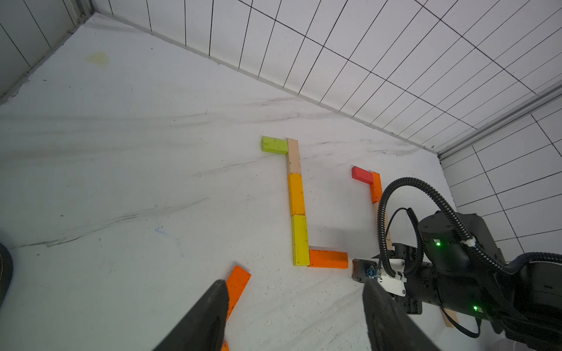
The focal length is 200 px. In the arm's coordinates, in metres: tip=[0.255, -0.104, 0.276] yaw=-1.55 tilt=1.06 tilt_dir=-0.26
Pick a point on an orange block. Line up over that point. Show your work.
Orange block: at (238, 278)
Going straight down, the gripper lands at: (214, 295)
Gap right in the picture: about 0.030 m
Gap up in the picture: about 0.021 m
Picture right, in the arm's axes = (cos(yaw), sin(yaw)) = (cos(-1.55), sin(-1.55)) = (0.021, -1.000)
Picture up, in the arm's axes = (-sin(yaw), cos(yaw)) = (1.000, 0.021)
Move = gap right * picture right + gap up * picture up = 0.030 * (0.021, -1.000) + 0.021 * (1.000, 0.021) = (0.022, -0.030) m
Target = tip + move = (0.255, -0.104) + (0.022, -0.030) = (0.277, -0.134) m
Distance to move = sqrt(0.022^2 + (-0.030)^2) = 0.037 m
Lined up before the move (within 0.02 m)? 0.037 >= 0.02, so no
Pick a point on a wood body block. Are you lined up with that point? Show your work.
Wood body block: at (301, 255)
Going straight down, the gripper lands at: (214, 295)
Gap right in the picture: about 0.141 m
Gap up in the picture: about 0.061 m
Picture right, in the arm's axes = (cos(yaw), sin(yaw)) = (cos(-1.55), sin(-1.55)) = (0.021, -1.000)
Picture up, in the arm's axes = (-sin(yaw), cos(yaw)) = (1.000, 0.021)
Move = gap right * picture right + gap up * picture up = 0.141 * (0.021, -1.000) + 0.061 * (1.000, 0.021) = (0.064, -0.140) m
Target = tip + move = (0.255, -0.104) + (0.064, -0.140) = (0.319, -0.244) m
Distance to move = sqrt(0.064^2 + (-0.140)^2) = 0.154 m
Lined up (within 0.02 m)? 0.154 >= 0.02, so no
